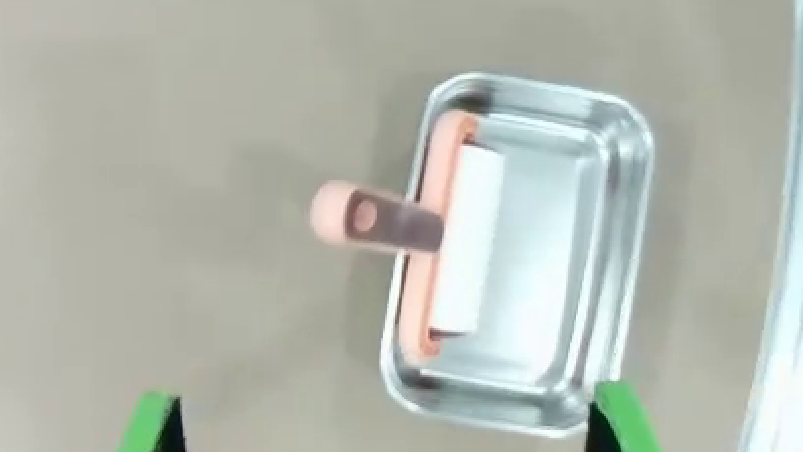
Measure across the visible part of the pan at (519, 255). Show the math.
Real size ≈ 18.6 cm
Opposite edges: (488, 426), (547, 84)
Apparent size = √((547 - 488)² + (426 - 84)²) = 347 px
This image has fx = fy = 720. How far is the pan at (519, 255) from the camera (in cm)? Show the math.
Distance from the camera = focal length × real size / apparent size = 720 × 18.6 / 347 = 38.6 cm
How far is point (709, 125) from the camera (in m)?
0.423
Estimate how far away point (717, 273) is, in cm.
41.8
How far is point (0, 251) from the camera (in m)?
0.436
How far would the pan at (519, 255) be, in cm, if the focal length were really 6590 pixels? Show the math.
Distance from the camera = focal length × real size / apparent size = 6590 × 18.6 / 347 = 353.2 cm
